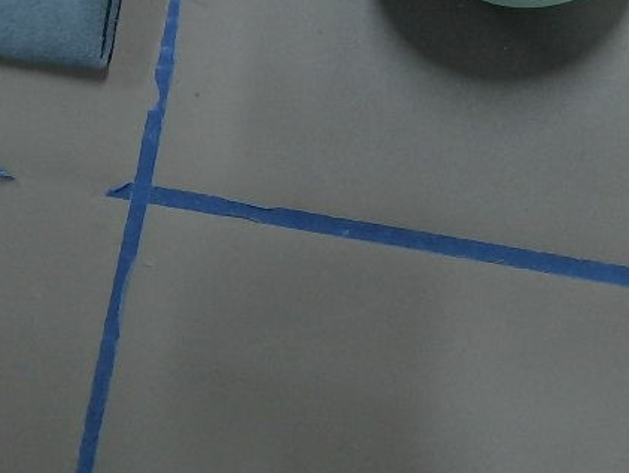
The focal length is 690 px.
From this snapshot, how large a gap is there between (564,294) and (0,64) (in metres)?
0.33

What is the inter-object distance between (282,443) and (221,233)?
114 millimetres

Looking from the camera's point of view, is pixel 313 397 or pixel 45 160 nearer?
pixel 313 397

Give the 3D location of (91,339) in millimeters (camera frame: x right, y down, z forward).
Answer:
(-119, 55, 378)

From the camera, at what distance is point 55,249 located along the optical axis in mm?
383

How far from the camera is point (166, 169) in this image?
1.233ft

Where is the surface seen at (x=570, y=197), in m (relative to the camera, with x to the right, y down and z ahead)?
(0.130, -0.020, 0.344)

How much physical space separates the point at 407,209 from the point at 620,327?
0.399 feet

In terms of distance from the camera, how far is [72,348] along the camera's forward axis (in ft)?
1.25

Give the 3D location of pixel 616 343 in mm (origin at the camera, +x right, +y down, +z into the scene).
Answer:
(151, 54, 338)

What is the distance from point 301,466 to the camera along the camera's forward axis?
360 millimetres

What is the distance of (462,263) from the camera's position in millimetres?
351

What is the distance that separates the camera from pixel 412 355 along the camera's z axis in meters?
0.35

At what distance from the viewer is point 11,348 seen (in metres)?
0.39

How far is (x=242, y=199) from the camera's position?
369 millimetres

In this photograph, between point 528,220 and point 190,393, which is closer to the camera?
point 528,220

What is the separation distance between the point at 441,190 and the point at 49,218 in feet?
0.70

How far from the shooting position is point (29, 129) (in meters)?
0.39

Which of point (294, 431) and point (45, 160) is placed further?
point (45, 160)

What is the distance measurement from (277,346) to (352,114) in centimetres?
12.8

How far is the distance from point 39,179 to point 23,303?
0.223ft
